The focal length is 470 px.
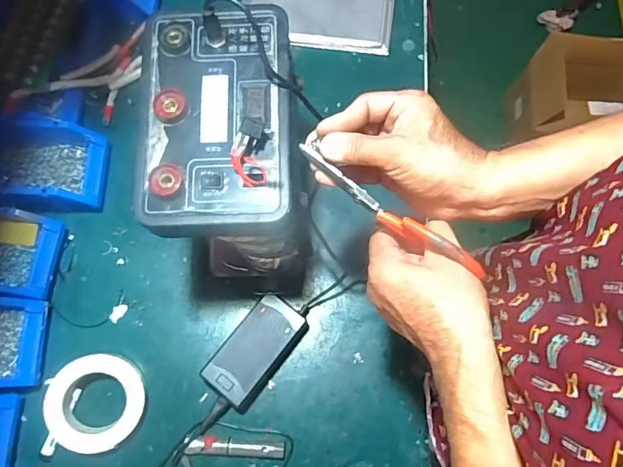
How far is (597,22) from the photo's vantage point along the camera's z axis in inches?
72.09

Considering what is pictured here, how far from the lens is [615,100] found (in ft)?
4.841

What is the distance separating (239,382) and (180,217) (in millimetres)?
292

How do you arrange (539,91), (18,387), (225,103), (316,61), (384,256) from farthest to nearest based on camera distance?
(539,91)
(316,61)
(18,387)
(225,103)
(384,256)

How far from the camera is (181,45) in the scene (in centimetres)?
45.1

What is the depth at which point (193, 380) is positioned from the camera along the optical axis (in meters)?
0.654

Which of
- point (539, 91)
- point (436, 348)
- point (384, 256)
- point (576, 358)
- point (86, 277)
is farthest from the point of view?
point (539, 91)

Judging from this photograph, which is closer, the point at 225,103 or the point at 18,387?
the point at 225,103

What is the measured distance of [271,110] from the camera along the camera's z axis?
0.436 m

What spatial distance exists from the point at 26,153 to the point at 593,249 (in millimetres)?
769

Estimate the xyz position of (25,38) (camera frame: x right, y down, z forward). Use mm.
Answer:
(-411, -280, 665)

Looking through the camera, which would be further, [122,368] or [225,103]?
[122,368]

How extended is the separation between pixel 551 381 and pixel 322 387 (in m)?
0.442

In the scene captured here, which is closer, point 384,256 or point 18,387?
point 384,256

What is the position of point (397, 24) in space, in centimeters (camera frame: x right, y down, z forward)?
(14.6, -35.6, 80.4)

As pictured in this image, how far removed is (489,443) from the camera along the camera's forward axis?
0.992 ft

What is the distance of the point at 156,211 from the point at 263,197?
9.6 cm

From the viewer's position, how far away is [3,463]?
59.4 cm

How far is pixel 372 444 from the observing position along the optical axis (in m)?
0.637

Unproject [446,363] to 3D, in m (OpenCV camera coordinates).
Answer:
(0.096, 0.093, 0.336)

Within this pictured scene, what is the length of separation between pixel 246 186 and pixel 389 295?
158 millimetres

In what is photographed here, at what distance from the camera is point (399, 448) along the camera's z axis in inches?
25.04

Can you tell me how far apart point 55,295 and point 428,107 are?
1.925 feet
